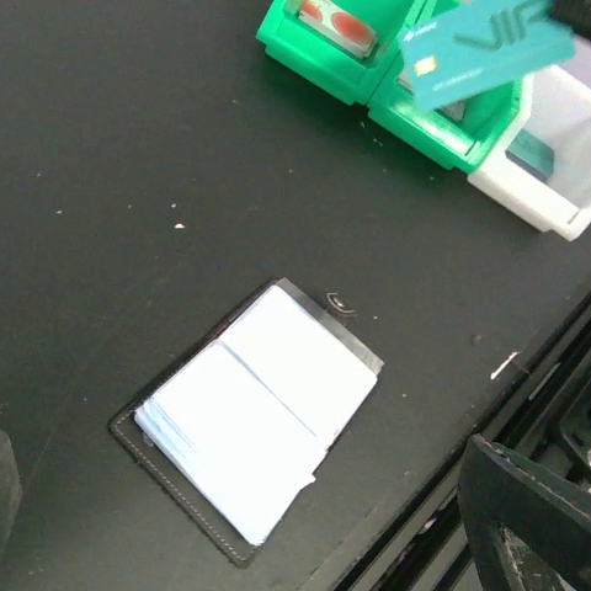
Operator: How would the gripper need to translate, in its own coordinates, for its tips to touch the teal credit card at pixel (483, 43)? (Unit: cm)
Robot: The fingertips need to go 14.0 cm right, 8.5 cm up and 24.7 cm forward.
